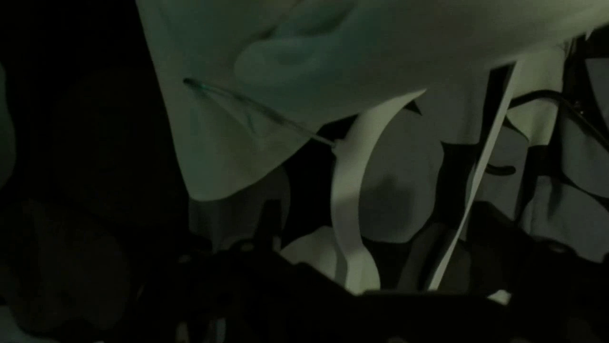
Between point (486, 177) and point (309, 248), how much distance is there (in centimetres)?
15.5

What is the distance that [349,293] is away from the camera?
8.5 centimetres

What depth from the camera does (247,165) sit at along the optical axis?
19.4 cm

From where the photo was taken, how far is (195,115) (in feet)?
0.59

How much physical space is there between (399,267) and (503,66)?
176 mm

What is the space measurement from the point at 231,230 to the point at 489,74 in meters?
0.22

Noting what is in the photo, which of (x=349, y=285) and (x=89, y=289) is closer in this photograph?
(x=89, y=289)

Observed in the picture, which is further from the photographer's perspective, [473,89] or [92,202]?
[473,89]

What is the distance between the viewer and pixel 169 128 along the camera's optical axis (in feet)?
0.61

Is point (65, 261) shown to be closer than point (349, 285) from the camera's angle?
Yes

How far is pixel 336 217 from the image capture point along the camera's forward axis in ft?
0.69

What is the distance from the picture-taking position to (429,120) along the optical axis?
0.808ft

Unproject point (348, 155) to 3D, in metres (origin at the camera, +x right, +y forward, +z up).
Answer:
(0.024, 0.203, 0.010)

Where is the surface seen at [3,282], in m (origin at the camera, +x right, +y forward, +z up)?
(-0.148, 0.170, -0.053)

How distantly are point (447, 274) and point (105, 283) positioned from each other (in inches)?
9.40

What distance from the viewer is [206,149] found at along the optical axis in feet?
0.60

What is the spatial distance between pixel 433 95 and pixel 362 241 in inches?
4.47

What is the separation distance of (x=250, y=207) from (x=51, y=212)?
9.7 centimetres

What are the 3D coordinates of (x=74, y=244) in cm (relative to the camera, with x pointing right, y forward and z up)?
(-11.5, 17.3, -3.6)

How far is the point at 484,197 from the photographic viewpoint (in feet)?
0.92

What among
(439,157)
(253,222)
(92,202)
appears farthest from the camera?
(439,157)

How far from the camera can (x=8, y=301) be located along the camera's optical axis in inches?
6.87

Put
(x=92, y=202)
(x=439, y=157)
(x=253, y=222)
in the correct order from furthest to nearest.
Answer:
(x=439, y=157), (x=253, y=222), (x=92, y=202)
